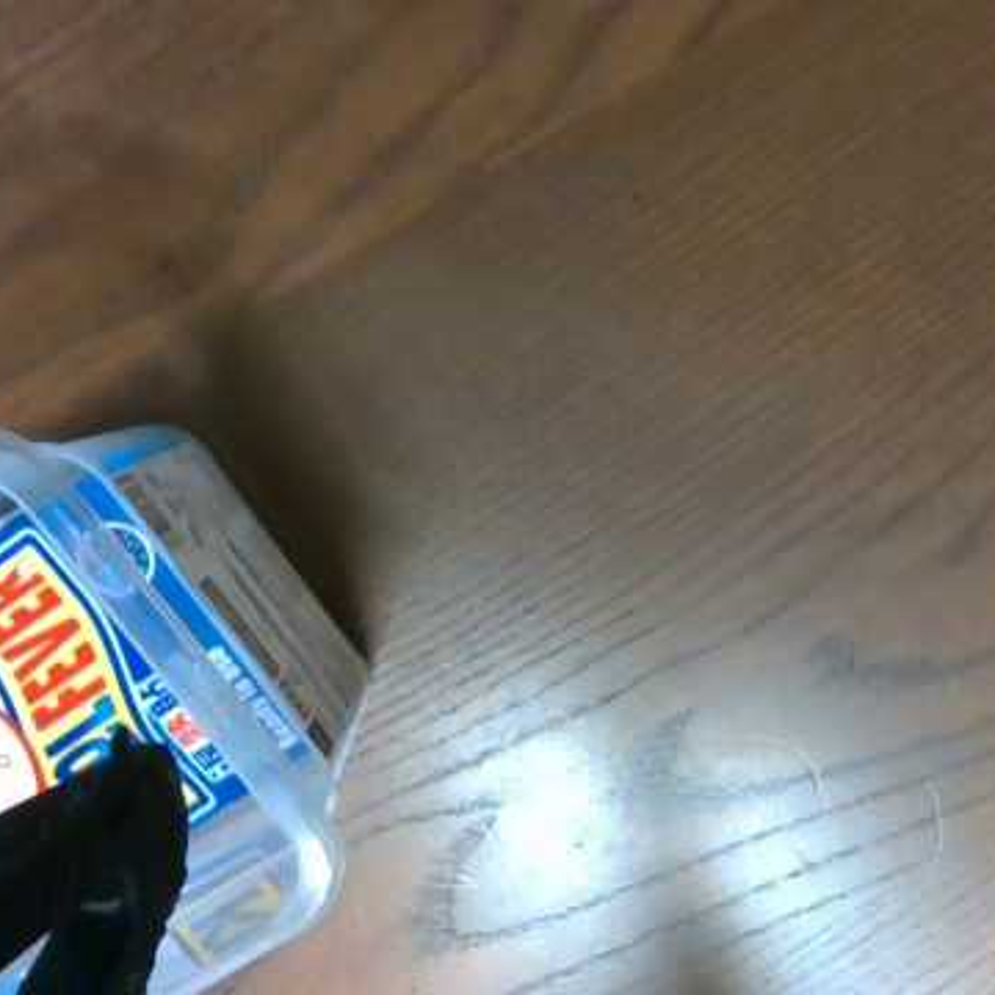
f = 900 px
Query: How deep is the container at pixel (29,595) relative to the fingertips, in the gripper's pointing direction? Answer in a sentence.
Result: The gripper's remaining advance to be level with the container is 123 mm.
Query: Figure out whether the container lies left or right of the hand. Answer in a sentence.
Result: Relative to the end effector, the container falls on the left.
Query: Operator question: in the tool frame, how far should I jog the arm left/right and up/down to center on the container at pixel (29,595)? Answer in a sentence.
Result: It's 153 mm to the left and 47 mm down in the gripper's frame.
